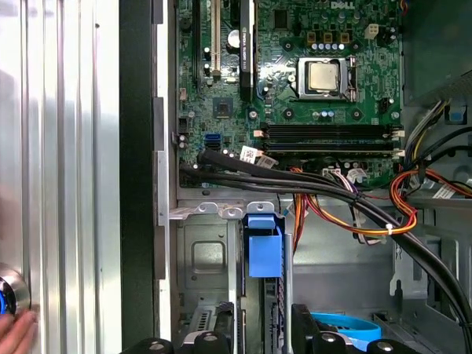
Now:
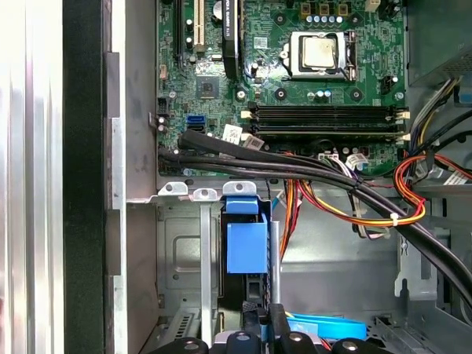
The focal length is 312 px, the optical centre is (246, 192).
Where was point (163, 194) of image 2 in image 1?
[198, 212]
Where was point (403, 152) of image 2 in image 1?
[398, 166]
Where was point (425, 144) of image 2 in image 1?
[418, 159]
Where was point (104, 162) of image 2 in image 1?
[152, 188]
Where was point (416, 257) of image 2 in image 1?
[409, 261]
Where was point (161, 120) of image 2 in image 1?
[182, 138]
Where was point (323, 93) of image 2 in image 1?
[327, 113]
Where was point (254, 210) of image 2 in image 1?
[271, 226]
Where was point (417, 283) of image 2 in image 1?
[410, 284]
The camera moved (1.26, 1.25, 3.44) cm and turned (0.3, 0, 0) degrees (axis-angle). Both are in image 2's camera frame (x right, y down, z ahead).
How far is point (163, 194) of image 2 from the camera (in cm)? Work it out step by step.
In image 1: (198, 212)
Lens distortion: small
Without the rotation = (198, 212) rotated by (-0.3, 0, 0) degrees = (198, 214)
Parallax in x = 198 - 163 = 35 px
Pixels from centre = 198 - 246 = -48 px
Depth = (focal length × move right - pixels from centre × move ahead) / parallax = (312 × 1.26 - (-48) × 3.44) / 35 = (393.12 - (-165.12)) / 35 = 558.24 / 35 = 15.9 cm
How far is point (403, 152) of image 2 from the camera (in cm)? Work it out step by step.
In image 1: (398, 166)
Lens distortion: small
Without the rotation = (398, 166) rotated by (-0.3, 0, 0) degrees = (398, 168)
Parallax in y = 168 - 152 = 16 px
Pixels from centre = 168 - 192 = -24 px
Depth = (focal length × move down - pixels from centre × move ahead) / parallax = (312 × 1.25 - (-24) × 3.44) / 16 = (390 - (-82.56)) / 16 = 472.56 / 16 = 29.5 cm
